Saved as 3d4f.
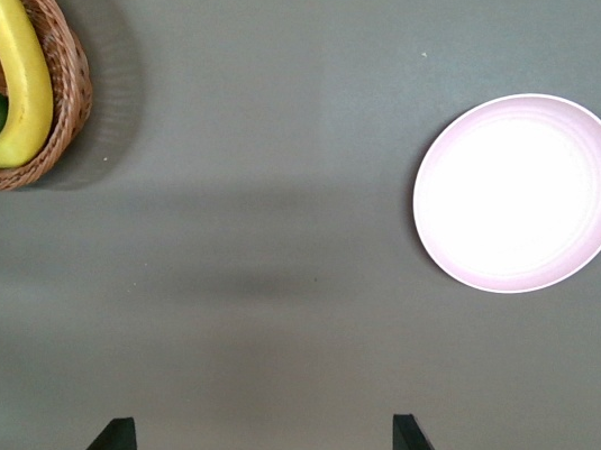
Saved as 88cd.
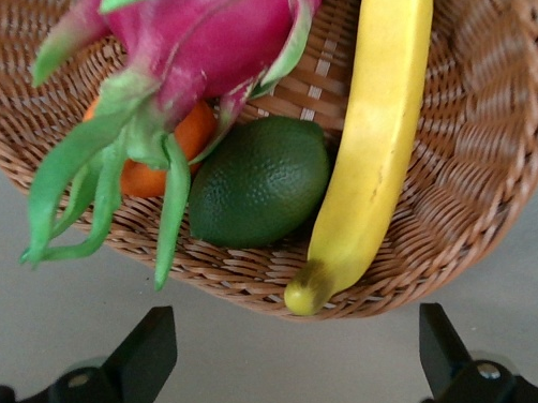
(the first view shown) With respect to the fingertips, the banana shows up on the left side of the frame.
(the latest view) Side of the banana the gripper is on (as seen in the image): left
